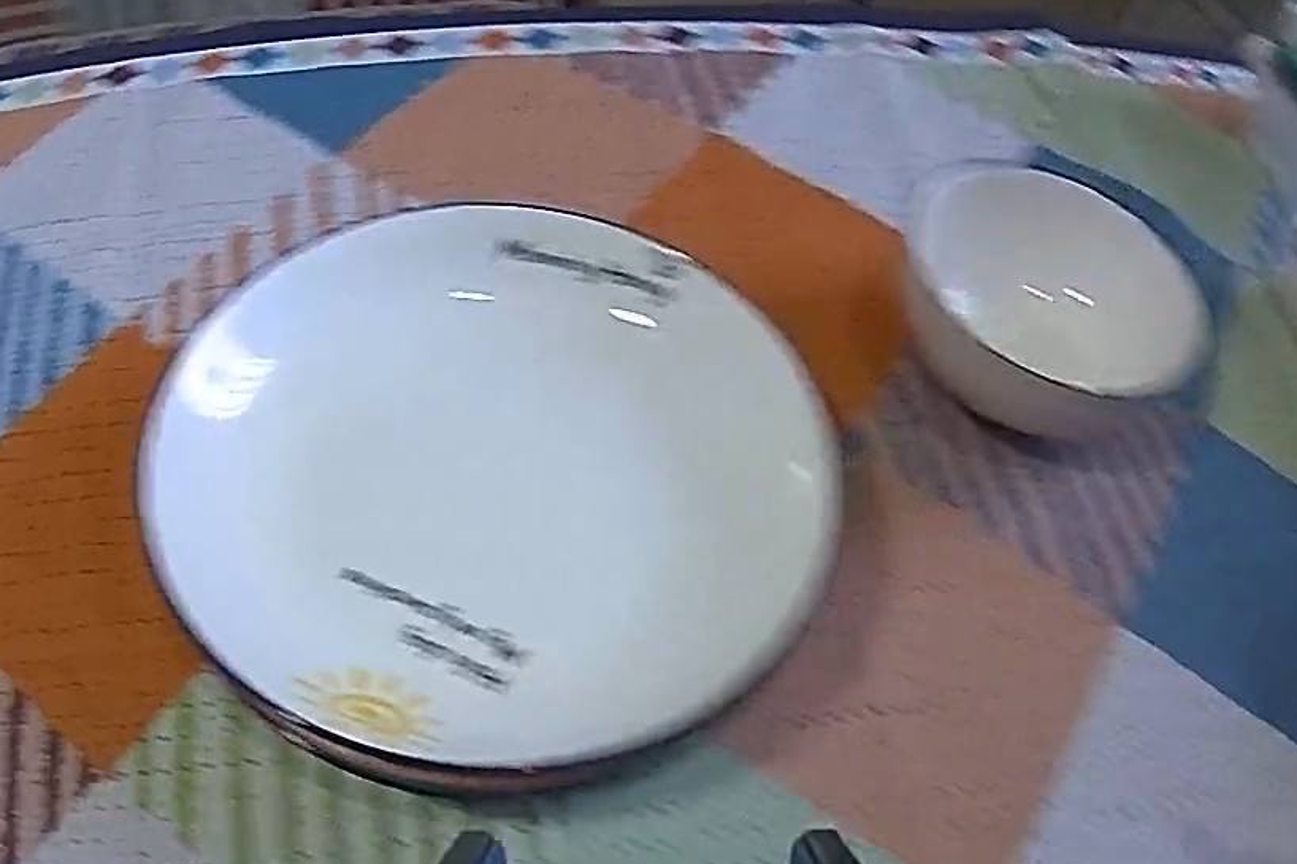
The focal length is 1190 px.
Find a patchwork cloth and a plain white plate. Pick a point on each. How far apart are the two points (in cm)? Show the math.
Patchwork cloth: pixel (1110, 687), depth ~ 37.9 cm
Plain white plate: pixel (484, 487), depth ~ 37.1 cm
Offset in the image plane ~ 21.9 cm
Depth offset = 37.9 - 37.1 = 0.8 cm
Straight-line distance = sqrt(offset in the image plane**2 + depth offset**2) = sqrt(21.9**2 + 0.8**2) = 21.9 cm
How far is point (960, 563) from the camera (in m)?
0.40
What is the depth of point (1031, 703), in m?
0.37
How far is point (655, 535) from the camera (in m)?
0.37
